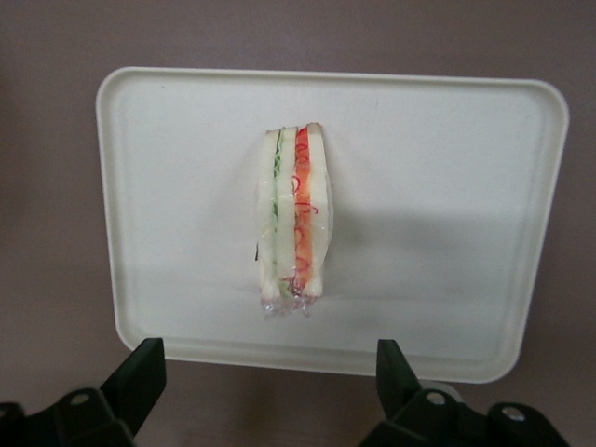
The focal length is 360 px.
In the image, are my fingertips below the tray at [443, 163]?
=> Yes.
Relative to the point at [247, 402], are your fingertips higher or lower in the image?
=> The fingertips are higher in the image.
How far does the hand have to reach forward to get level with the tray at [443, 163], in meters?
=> The tray at [443, 163]: 0.146 meters.
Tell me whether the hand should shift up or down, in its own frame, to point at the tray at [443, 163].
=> In the end effector's frame, pointing straight at the tray at [443, 163] requires the gripper to move up.
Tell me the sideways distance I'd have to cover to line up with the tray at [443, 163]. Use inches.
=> Roughly 5.1 inches to the right for the tray at [443, 163].
